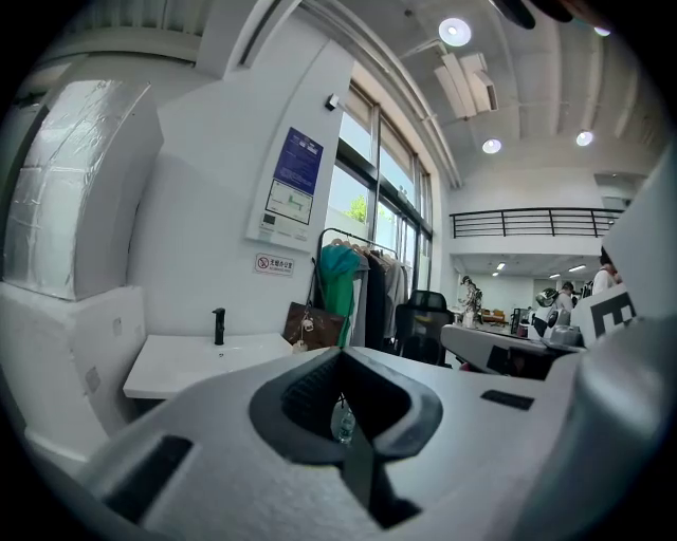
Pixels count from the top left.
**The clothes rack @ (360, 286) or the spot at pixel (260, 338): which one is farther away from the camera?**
The clothes rack @ (360, 286)

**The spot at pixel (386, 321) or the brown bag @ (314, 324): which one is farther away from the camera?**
The spot at pixel (386, 321)

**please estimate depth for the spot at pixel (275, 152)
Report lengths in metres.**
0.828 m

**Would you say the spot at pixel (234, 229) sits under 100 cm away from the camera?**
Yes

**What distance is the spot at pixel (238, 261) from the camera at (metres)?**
0.779 m

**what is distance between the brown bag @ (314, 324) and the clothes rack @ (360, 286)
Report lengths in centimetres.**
37.9 cm

